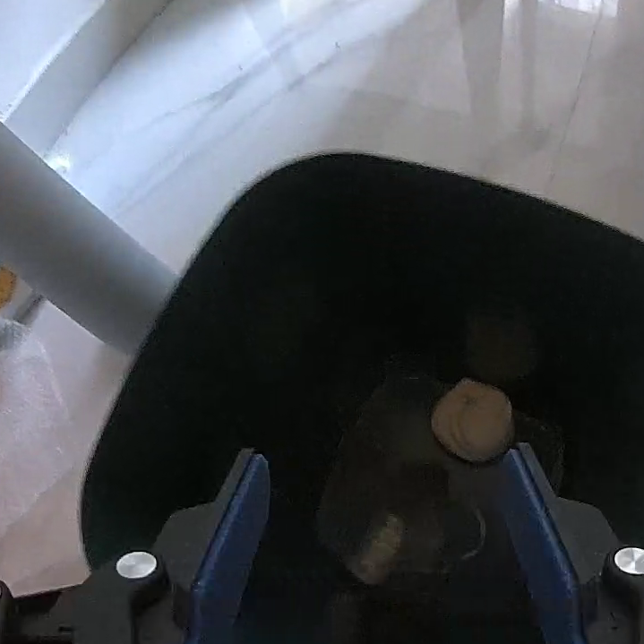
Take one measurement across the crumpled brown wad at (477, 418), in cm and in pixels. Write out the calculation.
Actual size ≈ 6.4 cm
Opposite edges: (446, 450), (503, 393)
Size in pixels = √((503 − 446)² + (450 − 393)²) = 81 px
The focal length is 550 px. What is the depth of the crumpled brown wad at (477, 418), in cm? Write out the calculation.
Depth = focal length × actual size ÷ size in pixels = 550 × 6.4 ÷ 81 = 43.5 cm
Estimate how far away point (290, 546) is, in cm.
38.9
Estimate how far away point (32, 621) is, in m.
0.062
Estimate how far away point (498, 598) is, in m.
0.384
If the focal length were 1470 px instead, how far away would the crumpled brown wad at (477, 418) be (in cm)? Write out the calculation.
Depth = focal length × actual size ÷ size in pixels = 1470 × 6.4 ÷ 81 = 116.1 cm
